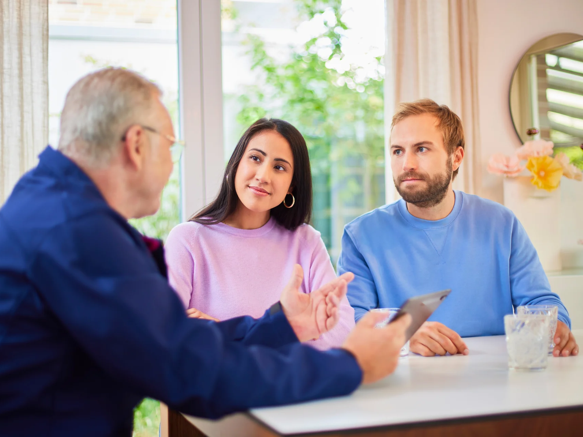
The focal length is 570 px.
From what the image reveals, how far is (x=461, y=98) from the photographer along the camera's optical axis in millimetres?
3073

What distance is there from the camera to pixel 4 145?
2380mm

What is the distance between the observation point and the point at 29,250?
880mm

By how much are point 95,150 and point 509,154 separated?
2.75m

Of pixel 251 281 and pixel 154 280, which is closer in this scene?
pixel 154 280

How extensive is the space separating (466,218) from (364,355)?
50.2 inches

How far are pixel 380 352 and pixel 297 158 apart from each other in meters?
1.18

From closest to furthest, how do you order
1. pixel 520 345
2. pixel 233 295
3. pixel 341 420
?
pixel 341 420, pixel 520 345, pixel 233 295

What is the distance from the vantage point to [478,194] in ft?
10.3

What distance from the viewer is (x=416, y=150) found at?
2.14 meters

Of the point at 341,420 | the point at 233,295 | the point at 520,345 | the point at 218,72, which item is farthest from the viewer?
the point at 218,72

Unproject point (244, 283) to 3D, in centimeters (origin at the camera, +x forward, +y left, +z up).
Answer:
(197, 16, -22)

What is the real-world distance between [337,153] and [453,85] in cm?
72

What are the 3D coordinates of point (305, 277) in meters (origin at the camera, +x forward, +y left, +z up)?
(2.04, -0.05, -0.21)

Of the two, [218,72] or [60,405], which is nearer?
[60,405]

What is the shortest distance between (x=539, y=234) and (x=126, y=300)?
2.62 m

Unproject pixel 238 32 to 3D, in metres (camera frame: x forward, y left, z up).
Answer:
(2.99, 0.28, 0.97)

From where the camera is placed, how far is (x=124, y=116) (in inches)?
40.3

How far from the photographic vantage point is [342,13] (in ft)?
10.5

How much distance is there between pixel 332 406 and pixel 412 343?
22.6 inches

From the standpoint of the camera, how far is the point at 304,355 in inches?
37.9

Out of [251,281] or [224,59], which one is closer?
[251,281]

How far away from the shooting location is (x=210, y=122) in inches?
113
